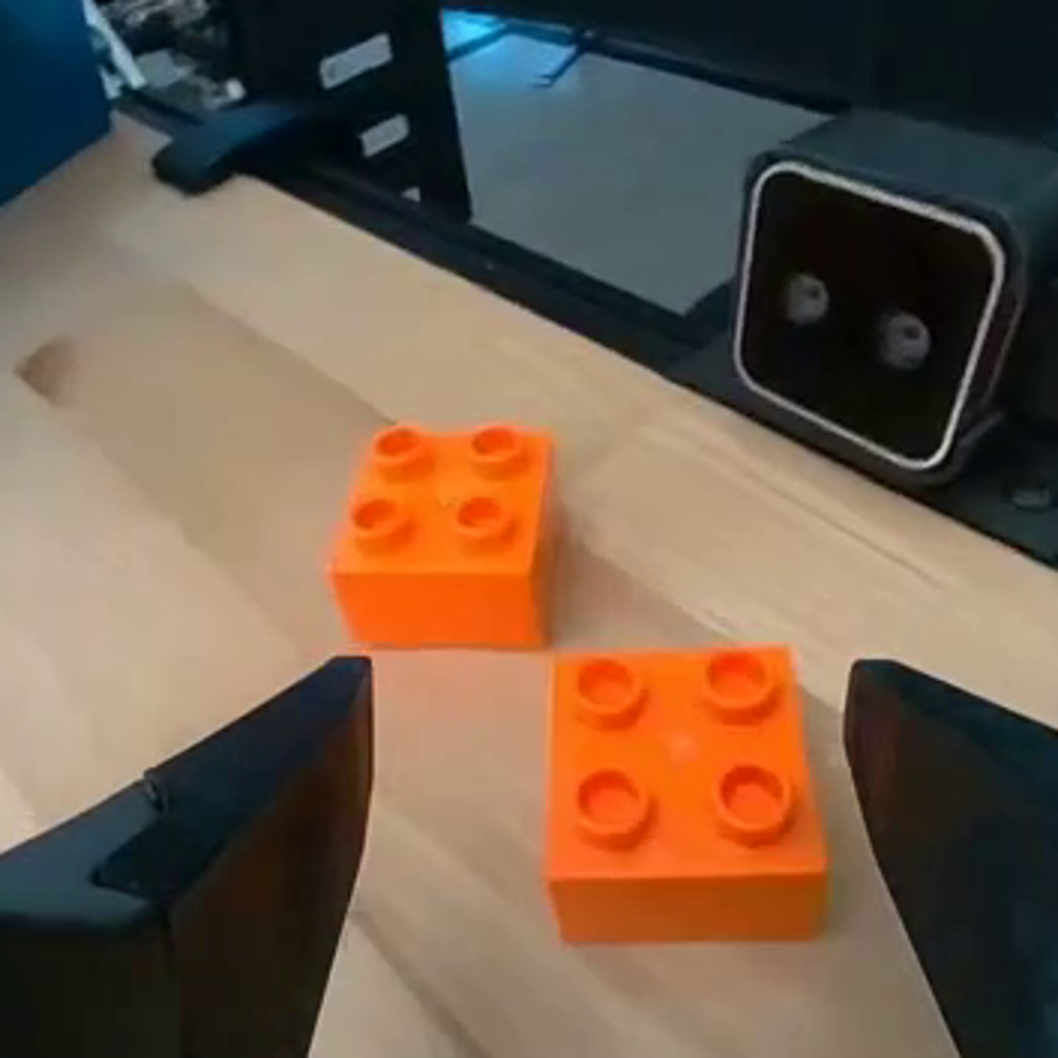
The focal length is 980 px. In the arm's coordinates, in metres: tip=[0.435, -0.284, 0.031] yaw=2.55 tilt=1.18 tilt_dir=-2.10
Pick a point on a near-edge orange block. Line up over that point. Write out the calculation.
Near-edge orange block: pixel (684, 849)
Going straight down, the gripper lands at: (620, 772)
Offset right in the picture ≈ 0.006 m
Offset up in the picture ≈ -0.009 m
Picture right, in the arm's axes = (cos(yaw), sin(yaw)) = (cos(2.55), sin(2.55)) = (-0.830, 0.558)
Picture up, in the arm's axes = (-sin(yaw), cos(yaw)) = (-0.558, -0.830)
Move = offset right × picture right + offset up × picture up = 0.006 × (-0.830, 0.558) + (-0.009) × (-0.558, -0.830) = (0.000, 0.011) m
Target = tip + move = (0.435, -0.284) + (0.000, 0.011) = (0.435, -0.273) m
Length of the move = √(0.000² + 0.011²) = 0.011 m
Lined up before the move (within 0.02 m)? 0.011 < 0.02, so yes
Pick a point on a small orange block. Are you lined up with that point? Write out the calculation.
Small orange block: pixel (445, 523)
Going straight down, the gripper lands at: (620, 772)
Offset right in the picture ≈ -0.024 m
Offset up in the picture ≈ 0.047 m
Picture right, in the arm's axes = (cos(yaw), sin(yaw)) = (cos(2.55), sin(2.55)) = (-0.830, 0.558)
Picture up, in the arm's axes = (-sin(yaw), cos(yaw)) = (-0.558, -0.830)
Move = offset right × picture right + offset up × picture up = -0.024 × (-0.830, 0.558) + 0.047 × (-0.558, -0.830) = (-0.006, -0.052) m
Target = tip + move = (0.435, -0.284) + (-0.006, -0.052) = (0.429, -0.336) m
Length of the move = √((-0.006)² + (-0.052)²) = 0.052 m
Lined up (within 0.02 m)? 0.052 ≥ 0.02, so no
